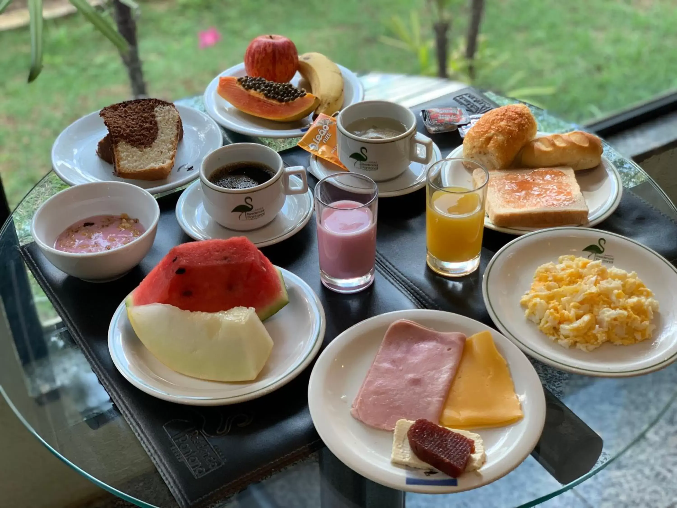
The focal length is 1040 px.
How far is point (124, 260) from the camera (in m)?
0.965
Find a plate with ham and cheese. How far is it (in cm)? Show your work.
Pixel: (426, 401)
Edges: (308, 387), (543, 417)
Span in pixels = √((543 − 308)² + (417 − 387)²) = 237 px
Physical span ≈ 19.2 cm
Depth = focal length × physical span / span in pixels = 1040 × 19.2 / 237 = 84.3 cm
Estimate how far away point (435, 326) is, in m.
0.902
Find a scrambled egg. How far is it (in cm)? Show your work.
Pixel: (590, 304)
Edges: (526, 293), (652, 315)
Span in pixels = √((652 − 526)² + (315 − 293)²) = 128 px
Physical span ≈ 11.1 cm
Depth = focal length × physical span / span in pixels = 1040 × 11.1 / 128 = 90.2 cm
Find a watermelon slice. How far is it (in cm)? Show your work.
Pixel: (214, 278)
Edges: (139, 284), (283, 280)
Span in pixels = √((283 − 139)² + (284 − 280)²) = 144 px
Physical span ≈ 12.6 cm
Depth = focal length × physical span / span in pixels = 1040 × 12.6 / 144 = 91.0 cm
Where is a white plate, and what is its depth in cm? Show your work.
Pixel: (379, 443)
Edges: (308, 389), (541, 427)
Span in pixels = √((541 − 308)² + (427 − 389)²) = 236 px
Physical span ≈ 18.9 cm
Depth = focal length × physical span / span in pixels = 1040 × 18.9 / 236 = 83.3 cm
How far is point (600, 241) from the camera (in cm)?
99.2
